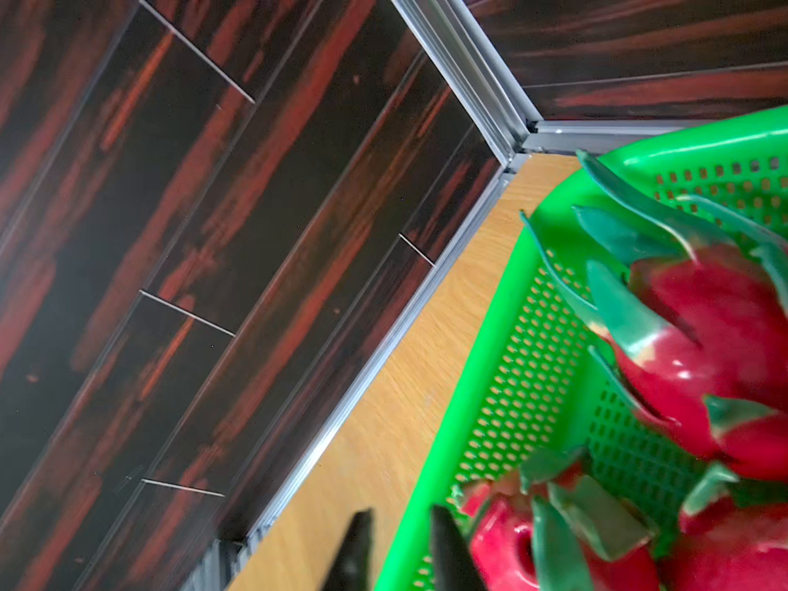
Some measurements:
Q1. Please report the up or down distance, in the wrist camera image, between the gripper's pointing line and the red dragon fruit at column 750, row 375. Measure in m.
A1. The red dragon fruit at column 750, row 375 is 0.002 m up.

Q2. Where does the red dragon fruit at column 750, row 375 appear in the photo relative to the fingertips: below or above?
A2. The red dragon fruit at column 750, row 375 appears above the fingertips in the photo.

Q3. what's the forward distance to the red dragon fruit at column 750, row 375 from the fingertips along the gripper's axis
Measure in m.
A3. Something like 0.064 m.

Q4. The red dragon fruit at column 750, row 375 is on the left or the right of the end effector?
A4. Right!

